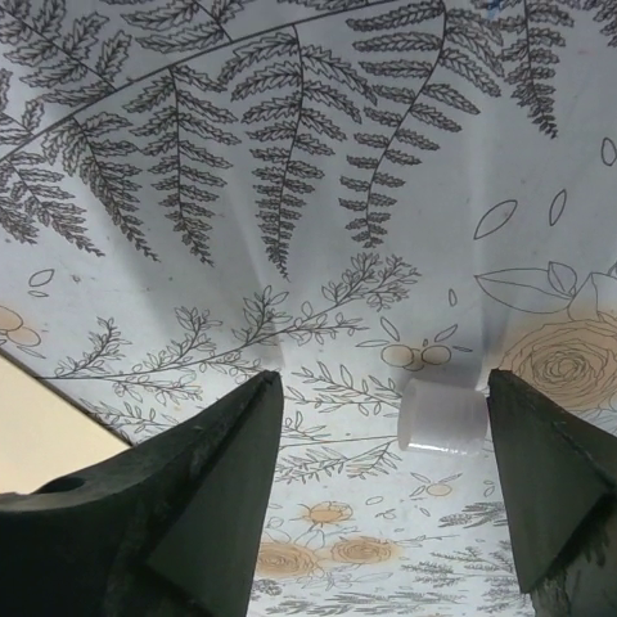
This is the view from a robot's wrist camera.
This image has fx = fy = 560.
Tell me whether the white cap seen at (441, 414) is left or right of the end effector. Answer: The lateral correction needed for the white cap seen at (441, 414) is to the right.
